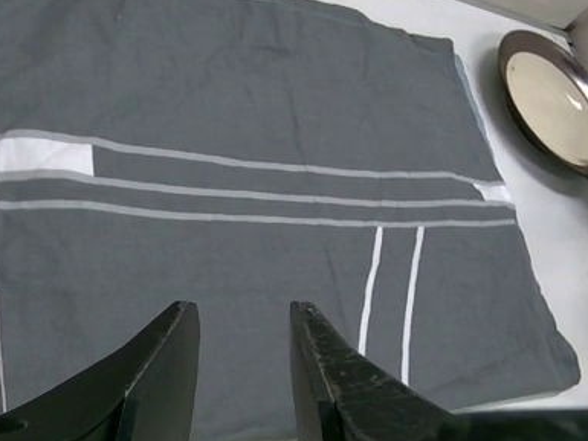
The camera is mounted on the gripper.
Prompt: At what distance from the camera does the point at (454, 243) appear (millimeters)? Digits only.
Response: 579

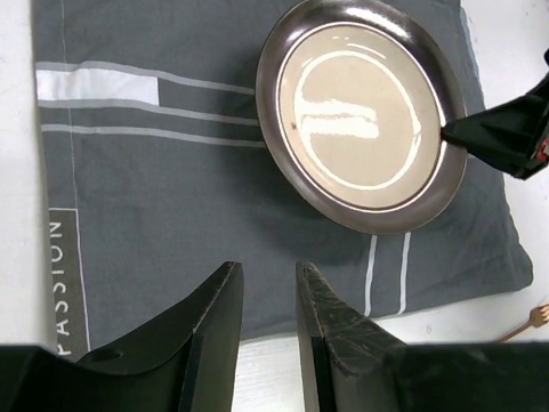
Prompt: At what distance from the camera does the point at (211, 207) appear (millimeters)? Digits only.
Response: 365

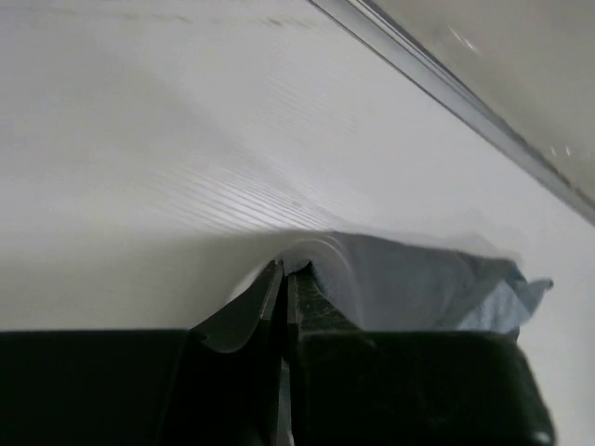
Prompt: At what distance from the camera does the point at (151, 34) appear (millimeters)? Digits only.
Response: 221

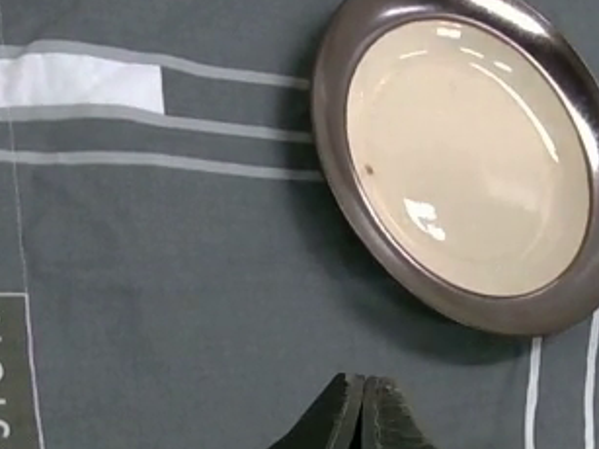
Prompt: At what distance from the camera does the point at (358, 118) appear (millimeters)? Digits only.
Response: 418

